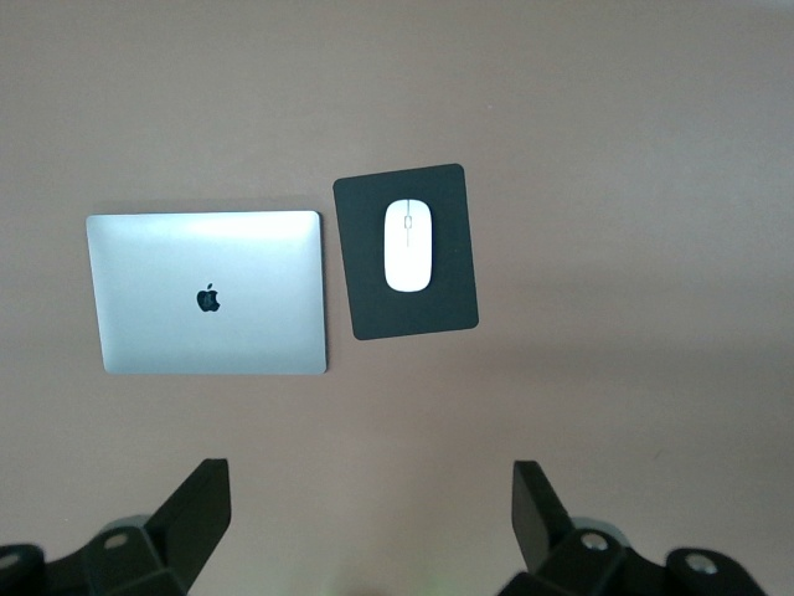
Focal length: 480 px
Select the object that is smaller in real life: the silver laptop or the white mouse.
The white mouse.
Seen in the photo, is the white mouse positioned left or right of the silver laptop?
Right.
